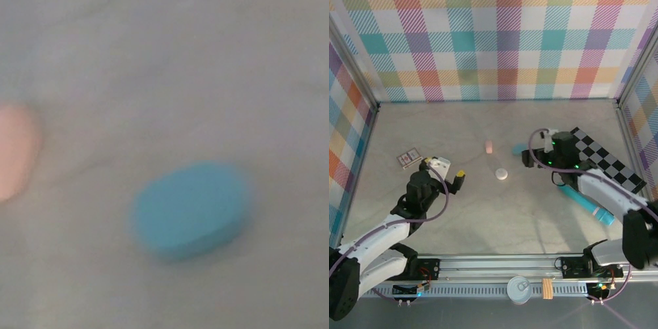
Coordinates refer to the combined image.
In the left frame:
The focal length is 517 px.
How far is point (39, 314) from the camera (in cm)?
26.9
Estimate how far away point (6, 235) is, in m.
0.296
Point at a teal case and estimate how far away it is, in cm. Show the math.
Pixel: (192, 210)
Opposite edges: (134, 231), (249, 191)
Size in the image = √((249 − 134)² + (231 − 191)²) = 122 px
Physical size ≈ 5.9 cm
Depth = focal length × physical size ÷ size in the image = 517 × 5.9 ÷ 122 = 25.0 cm
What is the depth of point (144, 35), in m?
0.346
